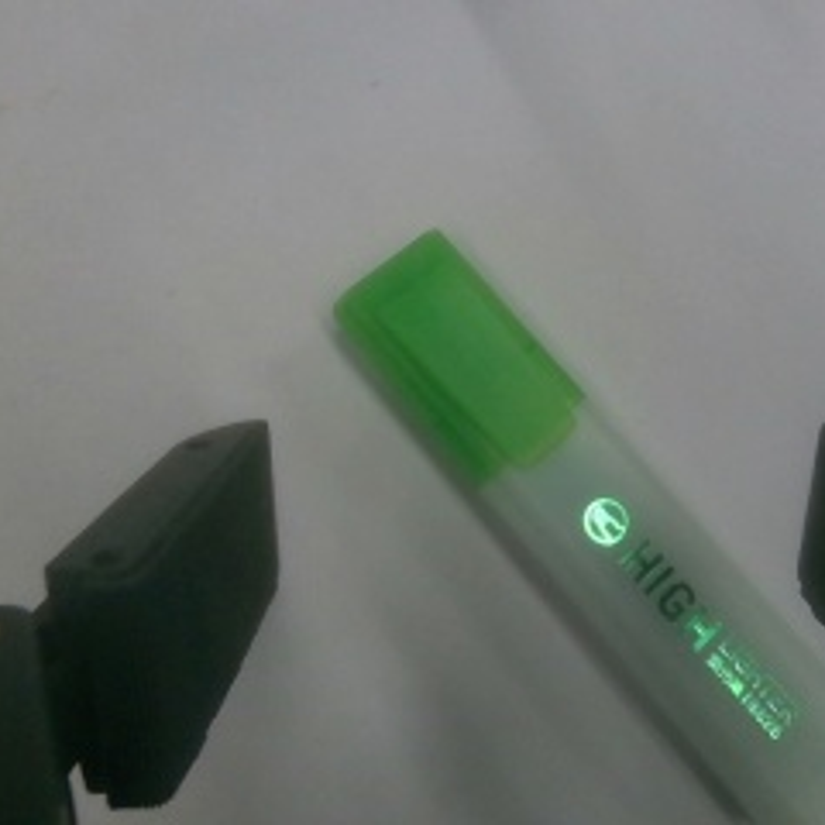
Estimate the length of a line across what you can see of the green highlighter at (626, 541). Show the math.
Physical size ≈ 2.8 cm
Edge pixels: (553, 605), (675, 499)
Apparent size = sqrt((675 - 553)^2 + (605 - 499)^2) = 162 px
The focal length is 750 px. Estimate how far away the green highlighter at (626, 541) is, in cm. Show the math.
Depth = focal length * physical size / apparent size = 750 * 2.8 / 162 = 13.0 cm
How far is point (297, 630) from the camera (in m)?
0.125
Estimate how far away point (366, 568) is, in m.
0.128
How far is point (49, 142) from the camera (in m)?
0.135
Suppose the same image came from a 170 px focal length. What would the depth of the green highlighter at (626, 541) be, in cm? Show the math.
Depth = focal length * physical size / apparent size = 170 * 2.8 / 162 = 2.9 cm
